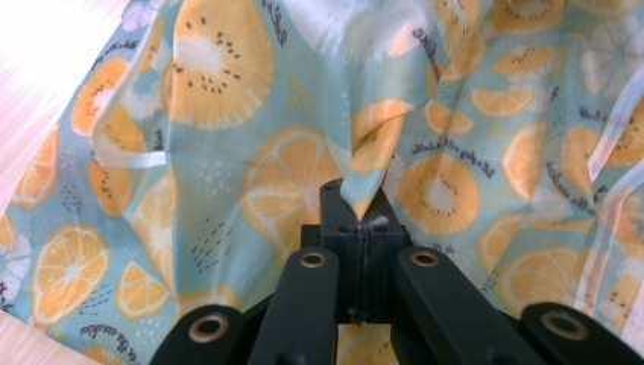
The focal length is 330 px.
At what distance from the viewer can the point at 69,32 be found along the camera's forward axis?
11.62 inches

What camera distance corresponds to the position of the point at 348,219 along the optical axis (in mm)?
89

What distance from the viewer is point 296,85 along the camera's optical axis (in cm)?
11.6

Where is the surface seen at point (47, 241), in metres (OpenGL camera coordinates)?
(-0.164, -0.035, -0.195)

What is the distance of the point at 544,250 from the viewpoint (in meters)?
0.17

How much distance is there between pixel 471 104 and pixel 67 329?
0.867ft

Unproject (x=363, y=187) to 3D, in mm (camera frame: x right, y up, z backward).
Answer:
(12, -1, -95)

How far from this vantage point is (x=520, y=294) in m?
0.17

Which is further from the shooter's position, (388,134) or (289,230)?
(289,230)

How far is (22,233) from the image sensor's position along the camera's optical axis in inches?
7.66

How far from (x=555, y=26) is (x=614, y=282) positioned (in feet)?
0.50

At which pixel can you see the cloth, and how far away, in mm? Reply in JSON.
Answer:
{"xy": [228, 114], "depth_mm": 120}

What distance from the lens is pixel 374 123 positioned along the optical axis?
0.10 m

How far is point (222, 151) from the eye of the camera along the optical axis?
0.13m

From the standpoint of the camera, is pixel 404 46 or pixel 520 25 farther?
pixel 520 25

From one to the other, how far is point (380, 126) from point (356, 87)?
0.044 feet

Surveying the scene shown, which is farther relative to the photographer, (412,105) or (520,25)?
(520,25)

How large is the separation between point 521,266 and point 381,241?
131mm
